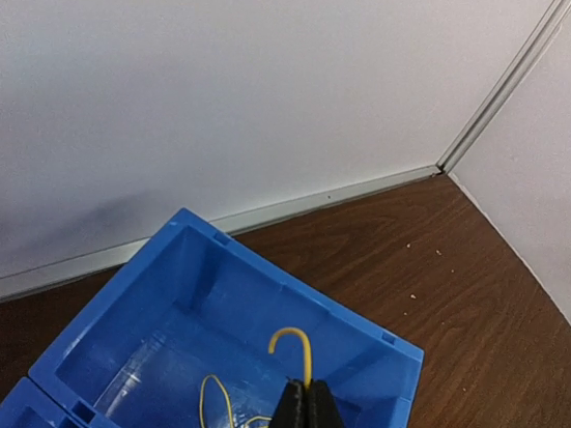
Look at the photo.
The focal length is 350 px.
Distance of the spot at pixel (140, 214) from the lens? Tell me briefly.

It's roughly 0.325 metres from the lens.

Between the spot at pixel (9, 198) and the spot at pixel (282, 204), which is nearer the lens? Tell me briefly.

Looks like the spot at pixel (9, 198).

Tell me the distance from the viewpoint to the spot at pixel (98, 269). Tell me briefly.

It's about 0.307 metres away.

